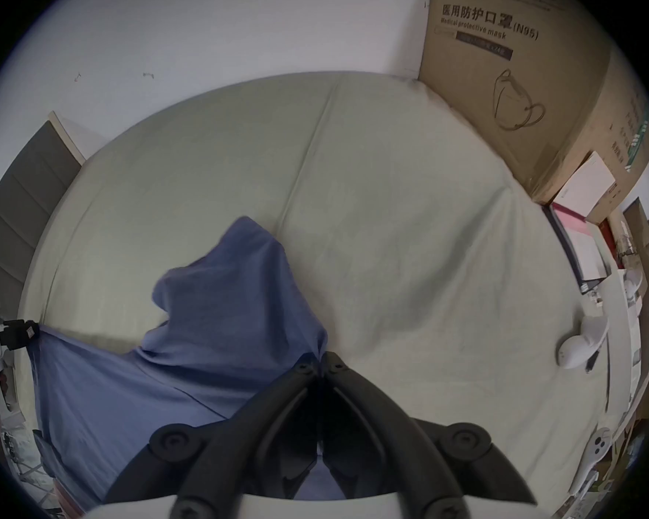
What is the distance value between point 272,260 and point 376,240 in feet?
0.306

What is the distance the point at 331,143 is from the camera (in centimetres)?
26.1

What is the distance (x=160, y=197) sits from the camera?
0.231 m

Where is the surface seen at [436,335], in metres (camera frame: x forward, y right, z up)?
(0.147, 0.091, -0.060)

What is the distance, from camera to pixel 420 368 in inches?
5.37

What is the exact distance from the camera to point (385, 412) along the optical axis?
0.180 ft

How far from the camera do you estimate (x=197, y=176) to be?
24.3cm

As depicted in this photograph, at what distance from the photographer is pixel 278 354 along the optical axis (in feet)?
0.471

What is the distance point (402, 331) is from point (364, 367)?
0.041m

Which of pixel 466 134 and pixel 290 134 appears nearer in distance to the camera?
pixel 290 134

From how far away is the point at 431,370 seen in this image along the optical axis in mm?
135

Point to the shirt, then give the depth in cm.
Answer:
(209,329), 14.4 cm

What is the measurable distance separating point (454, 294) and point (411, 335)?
0.190 ft

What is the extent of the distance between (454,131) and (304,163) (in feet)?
1.040

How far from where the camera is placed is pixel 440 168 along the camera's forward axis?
0.798ft

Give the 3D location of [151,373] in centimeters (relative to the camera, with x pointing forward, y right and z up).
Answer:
(12.0, -14.8, -9.6)

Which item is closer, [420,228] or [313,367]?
[313,367]

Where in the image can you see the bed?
[509, 325]

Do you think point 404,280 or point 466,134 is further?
point 466,134
